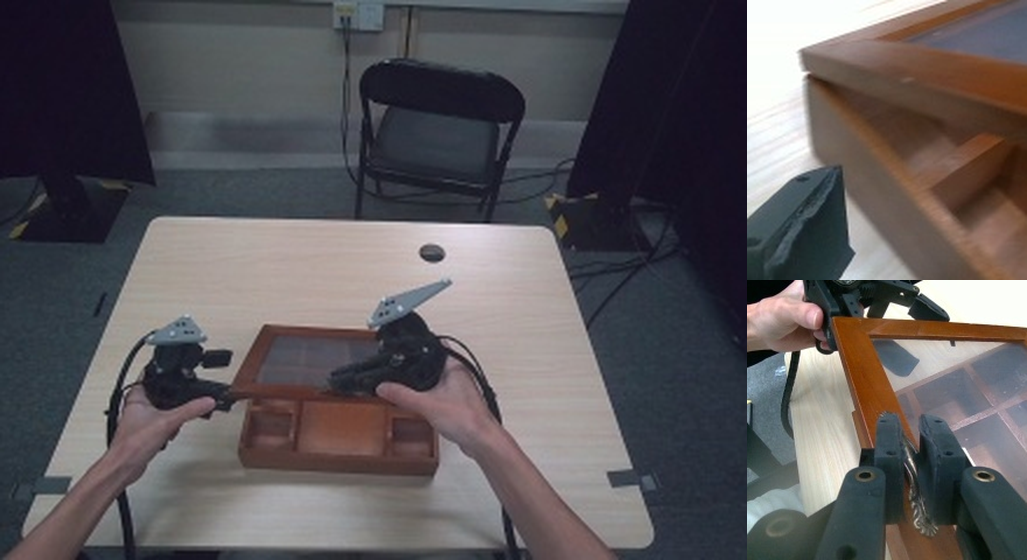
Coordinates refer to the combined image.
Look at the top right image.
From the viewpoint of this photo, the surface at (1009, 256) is 17.9 cm away.
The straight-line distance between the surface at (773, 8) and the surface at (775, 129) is 10.0 cm.
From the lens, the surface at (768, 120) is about 22.0 cm away.
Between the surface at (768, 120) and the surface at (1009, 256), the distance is 14.0 cm.
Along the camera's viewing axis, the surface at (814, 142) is 20.1 cm out.
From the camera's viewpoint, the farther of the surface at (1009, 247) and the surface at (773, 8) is the surface at (773, 8).
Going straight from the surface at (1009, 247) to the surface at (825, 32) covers 17.6 cm.
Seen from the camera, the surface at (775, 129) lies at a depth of 21.7 cm.
